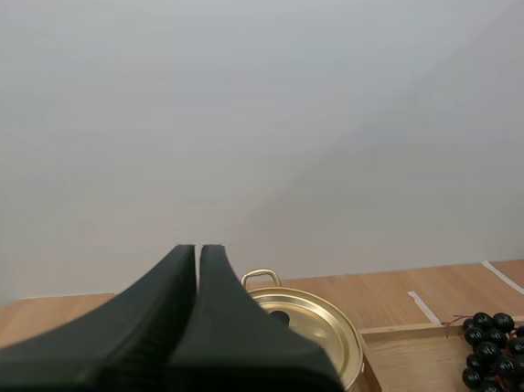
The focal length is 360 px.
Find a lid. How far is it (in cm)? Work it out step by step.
Location: (314, 318)
Edges: (260, 270), (360, 366)
Size in pixels = sqrt((360 - 260)^2 + (366 - 270)^2) = 139 px
Actual size: about 16.5 cm
Distance = focal length * actual size / size in pixels = 360 * 16.5 / 139 = 42.7 cm
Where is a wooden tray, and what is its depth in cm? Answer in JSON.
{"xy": [409, 357], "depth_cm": 42.3}
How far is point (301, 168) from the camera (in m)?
0.527
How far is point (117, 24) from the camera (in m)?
0.437
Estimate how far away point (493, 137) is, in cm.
53.3
